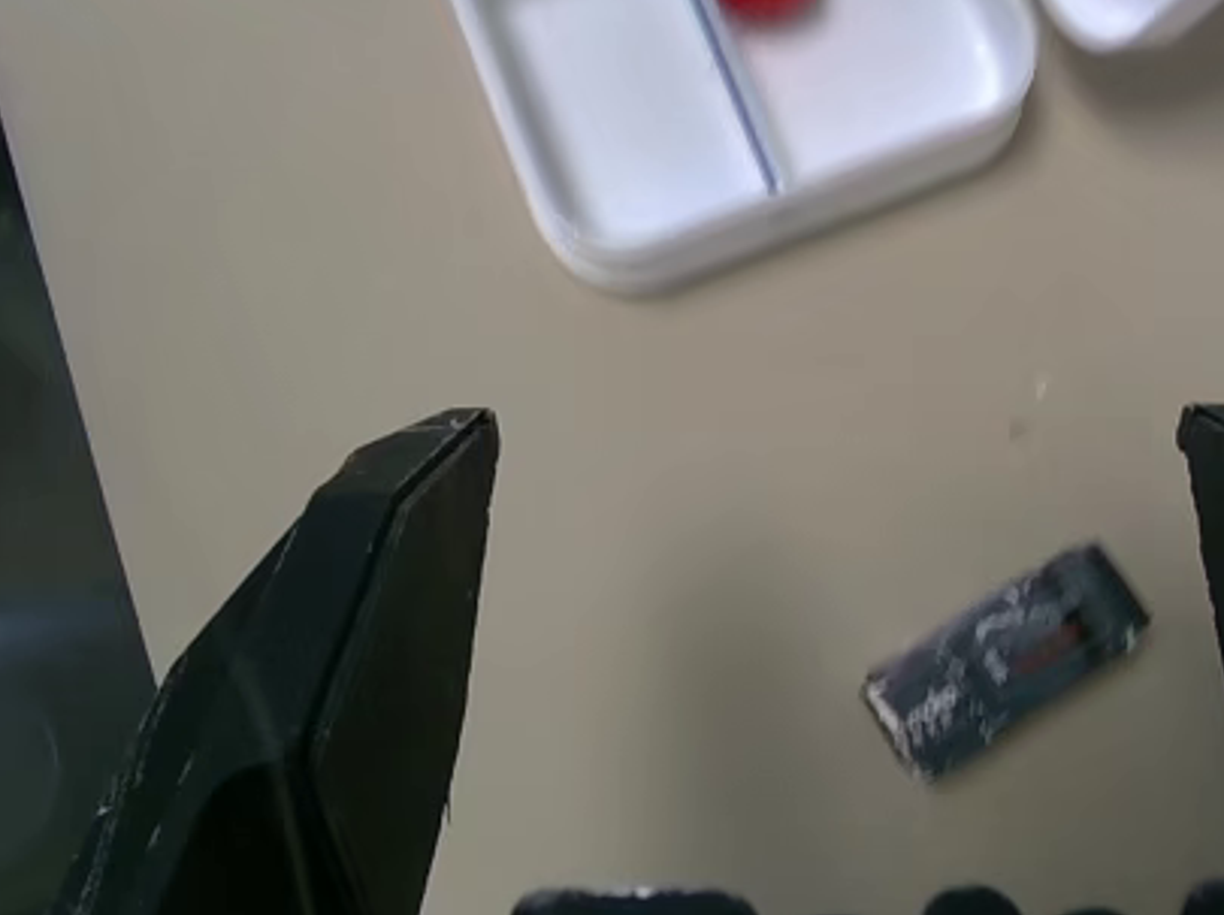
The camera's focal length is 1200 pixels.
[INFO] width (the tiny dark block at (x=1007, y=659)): 1.8 cm
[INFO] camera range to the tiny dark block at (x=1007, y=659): 17.7 cm
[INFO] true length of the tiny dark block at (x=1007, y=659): 4.4 cm
